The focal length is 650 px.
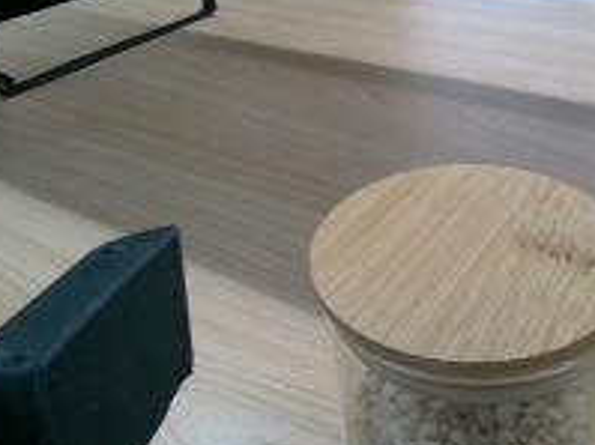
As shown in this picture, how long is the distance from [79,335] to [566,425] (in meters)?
0.094

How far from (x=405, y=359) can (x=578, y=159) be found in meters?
0.240

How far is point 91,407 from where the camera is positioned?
73mm

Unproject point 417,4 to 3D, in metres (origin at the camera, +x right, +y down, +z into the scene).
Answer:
(0.104, -0.188, 0.551)

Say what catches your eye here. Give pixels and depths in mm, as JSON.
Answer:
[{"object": "round wooden lid", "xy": [470, 359], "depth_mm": 107}]

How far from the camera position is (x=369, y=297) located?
12.4cm

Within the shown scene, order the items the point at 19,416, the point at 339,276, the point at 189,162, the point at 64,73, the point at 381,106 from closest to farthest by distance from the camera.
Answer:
the point at 19,416 < the point at 339,276 < the point at 189,162 < the point at 381,106 < the point at 64,73

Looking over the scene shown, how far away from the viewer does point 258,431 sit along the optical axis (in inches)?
8.05

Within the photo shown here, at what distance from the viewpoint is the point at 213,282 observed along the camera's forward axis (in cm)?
26.9

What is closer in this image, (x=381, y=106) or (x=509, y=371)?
(x=509, y=371)

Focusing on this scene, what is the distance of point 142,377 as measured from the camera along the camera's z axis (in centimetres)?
8.5

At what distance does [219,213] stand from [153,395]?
22.6 cm

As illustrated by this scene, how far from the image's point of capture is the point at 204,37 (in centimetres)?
53.3

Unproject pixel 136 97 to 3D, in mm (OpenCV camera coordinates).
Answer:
(-103, -82, 445)

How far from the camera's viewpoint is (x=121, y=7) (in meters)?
0.629

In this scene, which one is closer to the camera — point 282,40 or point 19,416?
point 19,416

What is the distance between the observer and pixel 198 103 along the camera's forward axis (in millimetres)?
424

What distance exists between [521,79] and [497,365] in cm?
33.3
